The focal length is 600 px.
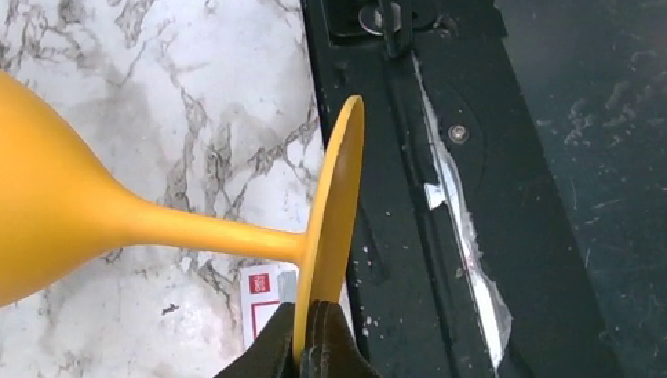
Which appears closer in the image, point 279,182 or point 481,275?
point 481,275

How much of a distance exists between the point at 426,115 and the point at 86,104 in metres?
0.209

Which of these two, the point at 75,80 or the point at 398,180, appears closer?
the point at 398,180

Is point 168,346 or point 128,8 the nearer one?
point 168,346

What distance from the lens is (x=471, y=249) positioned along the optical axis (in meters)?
0.320

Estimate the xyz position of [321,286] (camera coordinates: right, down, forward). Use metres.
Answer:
(-0.003, 0.022, 0.131)

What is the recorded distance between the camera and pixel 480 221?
1.075ft

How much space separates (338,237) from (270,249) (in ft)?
0.055

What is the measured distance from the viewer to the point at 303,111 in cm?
36.9

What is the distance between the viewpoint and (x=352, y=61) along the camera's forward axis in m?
0.387

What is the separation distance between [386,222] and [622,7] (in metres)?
0.227

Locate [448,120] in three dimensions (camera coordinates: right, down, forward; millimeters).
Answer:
(69, -40, 361)

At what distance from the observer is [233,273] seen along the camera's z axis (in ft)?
1.037

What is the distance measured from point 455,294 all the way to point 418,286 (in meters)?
0.020

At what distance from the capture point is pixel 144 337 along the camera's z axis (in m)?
0.299

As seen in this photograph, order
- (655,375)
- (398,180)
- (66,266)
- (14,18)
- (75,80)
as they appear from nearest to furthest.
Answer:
(66,266) → (655,375) → (398,180) → (75,80) → (14,18)

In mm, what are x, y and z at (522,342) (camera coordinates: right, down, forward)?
(95, 77, 293)

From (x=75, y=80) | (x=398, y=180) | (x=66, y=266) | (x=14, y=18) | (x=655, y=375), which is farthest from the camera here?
(x=14, y=18)

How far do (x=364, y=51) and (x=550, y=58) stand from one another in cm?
11.8

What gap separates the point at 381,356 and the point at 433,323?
0.032 m

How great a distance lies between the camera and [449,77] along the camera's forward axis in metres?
0.376

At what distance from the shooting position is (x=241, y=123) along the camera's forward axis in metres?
0.365

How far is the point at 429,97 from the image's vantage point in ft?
1.212
